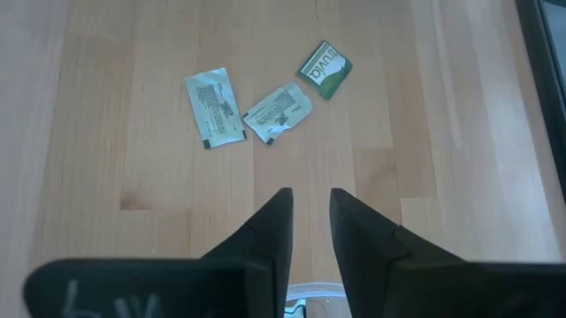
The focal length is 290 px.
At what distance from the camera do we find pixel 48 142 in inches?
7.52

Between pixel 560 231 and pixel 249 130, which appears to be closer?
pixel 249 130

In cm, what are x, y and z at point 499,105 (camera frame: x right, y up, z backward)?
(26.5, 6.5, -34.6)

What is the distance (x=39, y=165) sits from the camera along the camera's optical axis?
0.19m

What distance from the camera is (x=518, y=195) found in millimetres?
323

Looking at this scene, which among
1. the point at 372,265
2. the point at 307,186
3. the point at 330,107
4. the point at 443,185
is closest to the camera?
the point at 372,265

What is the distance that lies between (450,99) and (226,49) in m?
0.25

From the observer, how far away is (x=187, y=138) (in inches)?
8.70

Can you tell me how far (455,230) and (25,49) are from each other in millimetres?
393

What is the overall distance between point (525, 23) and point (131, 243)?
53.8cm

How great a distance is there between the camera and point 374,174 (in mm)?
268

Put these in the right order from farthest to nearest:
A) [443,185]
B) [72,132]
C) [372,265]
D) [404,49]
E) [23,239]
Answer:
1. [404,49]
2. [443,185]
3. [72,132]
4. [23,239]
5. [372,265]

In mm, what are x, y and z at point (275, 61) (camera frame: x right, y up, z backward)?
(-6, 89, -261)

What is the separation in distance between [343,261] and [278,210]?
28 mm

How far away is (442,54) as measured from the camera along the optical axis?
1.095ft

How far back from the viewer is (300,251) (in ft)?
0.75

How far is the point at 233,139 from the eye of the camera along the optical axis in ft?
0.76

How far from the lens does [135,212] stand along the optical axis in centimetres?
19.9

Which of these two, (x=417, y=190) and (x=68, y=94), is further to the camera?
(x=417, y=190)

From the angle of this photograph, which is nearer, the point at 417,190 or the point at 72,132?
the point at 72,132

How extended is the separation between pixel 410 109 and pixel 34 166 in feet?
1.06

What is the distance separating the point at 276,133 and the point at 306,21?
0.12 m

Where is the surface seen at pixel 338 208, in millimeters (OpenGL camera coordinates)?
(18, -16, -92)
